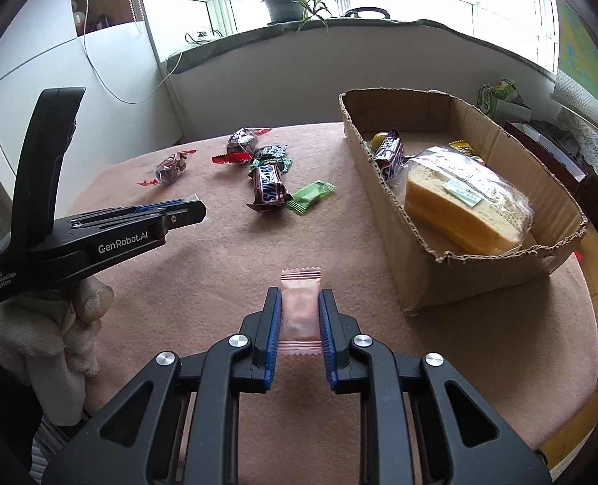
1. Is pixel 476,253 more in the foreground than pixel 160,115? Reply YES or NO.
YES
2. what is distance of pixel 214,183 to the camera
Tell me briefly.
The depth of pixel 214,183 is 0.27 m.
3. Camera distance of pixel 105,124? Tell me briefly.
The camera is separated from pixel 105,124 by 0.42 m.
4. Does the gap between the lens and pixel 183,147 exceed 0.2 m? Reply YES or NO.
YES
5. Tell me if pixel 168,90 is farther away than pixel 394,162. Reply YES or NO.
YES
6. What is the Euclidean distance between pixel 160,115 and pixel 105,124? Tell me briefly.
Taking depth into account, pixel 160,115 and pixel 105,124 are 0.26 m apart.
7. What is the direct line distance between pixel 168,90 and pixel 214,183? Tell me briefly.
A string stretched from pixel 168,90 to pixel 214,183 would measure 0.70 m.
